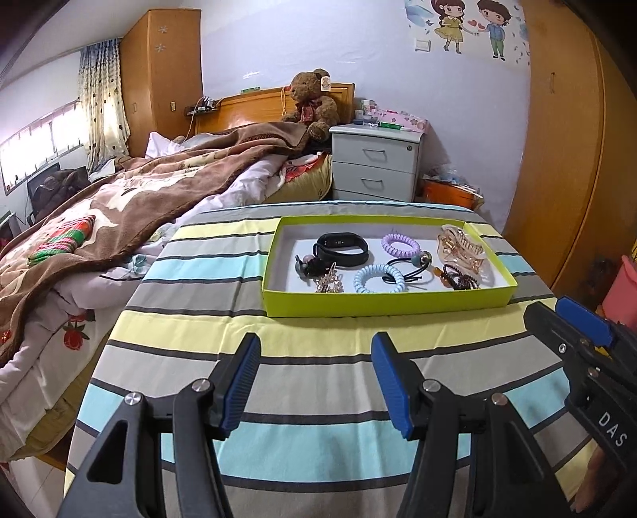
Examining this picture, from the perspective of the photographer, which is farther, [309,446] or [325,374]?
[325,374]

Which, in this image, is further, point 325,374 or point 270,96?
point 270,96

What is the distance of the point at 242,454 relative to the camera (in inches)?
5.08

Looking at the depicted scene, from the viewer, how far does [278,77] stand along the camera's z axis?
132.1cm

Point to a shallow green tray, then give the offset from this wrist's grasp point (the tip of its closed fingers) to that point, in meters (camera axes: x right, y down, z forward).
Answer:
[382,305], offset (0.061, -0.007, 0.085)

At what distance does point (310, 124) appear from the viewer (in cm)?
109.4

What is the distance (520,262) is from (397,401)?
0.37 metres

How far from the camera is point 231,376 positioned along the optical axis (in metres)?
0.08

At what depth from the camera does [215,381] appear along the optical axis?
0.08 meters

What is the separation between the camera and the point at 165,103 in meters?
1.39

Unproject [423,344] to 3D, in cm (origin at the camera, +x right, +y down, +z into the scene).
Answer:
(9.8, 6.3, 20.0)

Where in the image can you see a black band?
[342, 248]

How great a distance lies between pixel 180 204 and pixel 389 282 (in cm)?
60.6

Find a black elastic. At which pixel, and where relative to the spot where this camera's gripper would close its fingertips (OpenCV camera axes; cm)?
(410,271), offset (11.3, -3.8, 14.5)

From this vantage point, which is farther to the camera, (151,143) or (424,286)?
(151,143)

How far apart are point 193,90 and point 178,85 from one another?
0.17 meters

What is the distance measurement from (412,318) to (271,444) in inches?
6.65

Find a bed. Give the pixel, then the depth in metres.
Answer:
[119,207], 0.653 metres

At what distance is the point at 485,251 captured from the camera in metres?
0.24

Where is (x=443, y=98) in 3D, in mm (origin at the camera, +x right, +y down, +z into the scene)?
(724, -990, 974)

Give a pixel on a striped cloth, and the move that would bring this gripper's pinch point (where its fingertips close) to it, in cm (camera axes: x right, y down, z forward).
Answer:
[278,358], offset (-3.0, 3.5, 6.3)

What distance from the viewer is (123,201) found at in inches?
26.46
